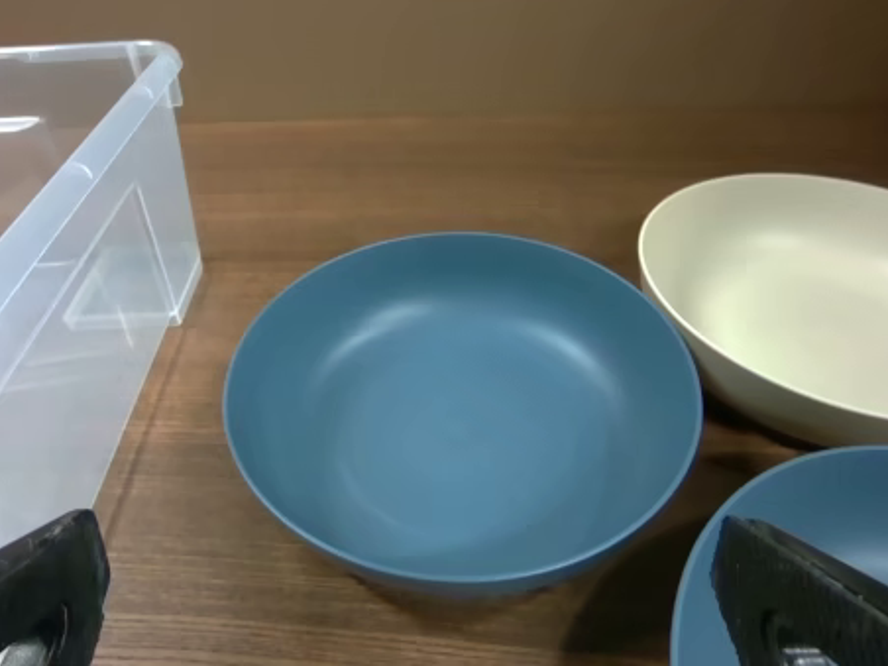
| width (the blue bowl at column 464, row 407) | 18.9 centimetres |
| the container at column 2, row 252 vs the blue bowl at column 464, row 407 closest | the container |
